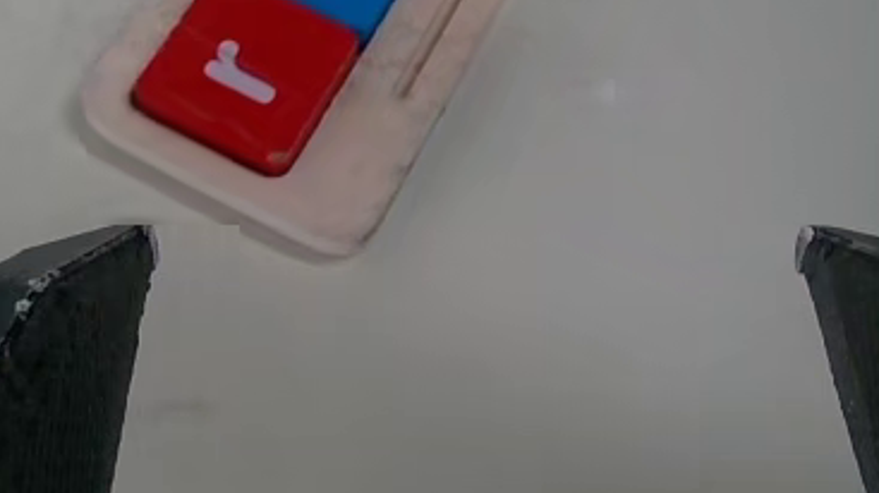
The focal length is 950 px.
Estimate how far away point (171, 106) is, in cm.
17.2
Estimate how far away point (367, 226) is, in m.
0.171
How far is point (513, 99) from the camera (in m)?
0.186
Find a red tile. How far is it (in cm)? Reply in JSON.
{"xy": [252, 65], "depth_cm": 17.7}
